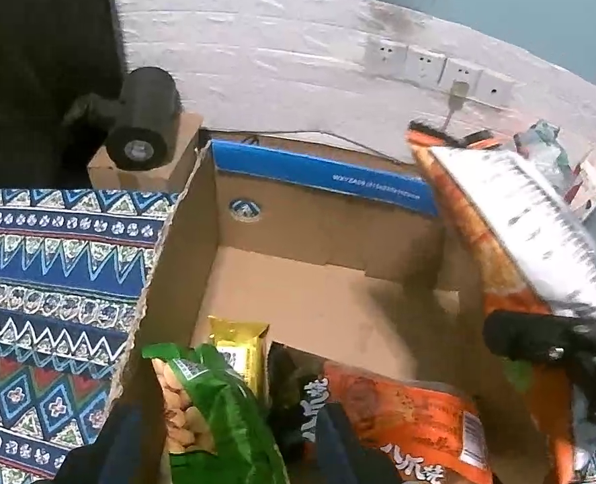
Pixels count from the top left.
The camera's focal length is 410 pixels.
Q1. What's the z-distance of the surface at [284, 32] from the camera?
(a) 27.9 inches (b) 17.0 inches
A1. a

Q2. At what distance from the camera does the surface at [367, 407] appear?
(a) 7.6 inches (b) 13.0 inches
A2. a

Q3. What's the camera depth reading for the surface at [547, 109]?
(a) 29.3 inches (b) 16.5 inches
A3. a

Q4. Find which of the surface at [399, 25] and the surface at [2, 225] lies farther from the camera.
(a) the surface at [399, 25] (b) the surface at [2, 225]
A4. a

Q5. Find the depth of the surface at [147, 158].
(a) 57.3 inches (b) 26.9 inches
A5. b

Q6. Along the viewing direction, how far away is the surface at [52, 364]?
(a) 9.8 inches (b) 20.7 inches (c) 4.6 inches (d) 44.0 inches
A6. a

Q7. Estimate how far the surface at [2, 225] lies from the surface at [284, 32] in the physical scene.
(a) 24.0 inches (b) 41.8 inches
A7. a

